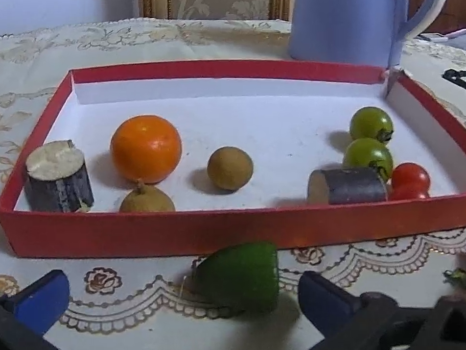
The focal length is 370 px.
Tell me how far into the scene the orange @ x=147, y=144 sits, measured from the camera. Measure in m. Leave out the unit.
0.205
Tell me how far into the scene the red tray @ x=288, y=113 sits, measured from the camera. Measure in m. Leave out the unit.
0.295
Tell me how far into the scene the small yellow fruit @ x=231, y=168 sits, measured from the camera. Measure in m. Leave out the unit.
0.206
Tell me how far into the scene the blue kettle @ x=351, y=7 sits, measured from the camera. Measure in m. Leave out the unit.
0.344
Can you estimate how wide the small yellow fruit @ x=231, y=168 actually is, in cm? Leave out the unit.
2.6
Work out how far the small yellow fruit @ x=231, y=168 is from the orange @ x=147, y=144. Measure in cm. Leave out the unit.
5.0
